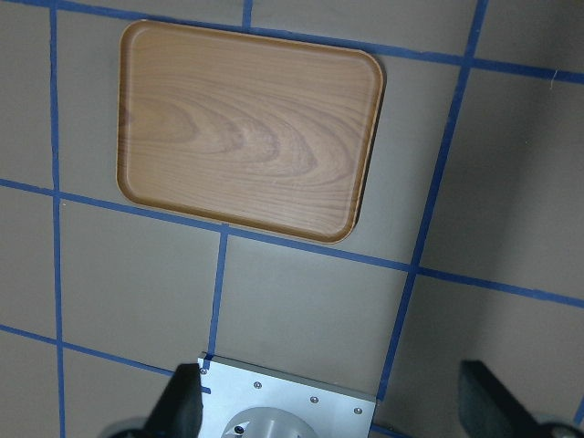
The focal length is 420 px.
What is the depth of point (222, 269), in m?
0.557
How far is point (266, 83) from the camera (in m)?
0.479
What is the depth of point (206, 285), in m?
0.569
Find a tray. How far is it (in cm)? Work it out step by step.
Pixel: (246, 130)
Endpoints: (118, 109), (369, 151)
Apparent span = √((369 - 118)² + (151 - 109)²) = 254 px
Real span ≈ 31.0 cm
Depth = focal length · real span / apparent span = 420 · 31.0 / 254 = 51.3 cm
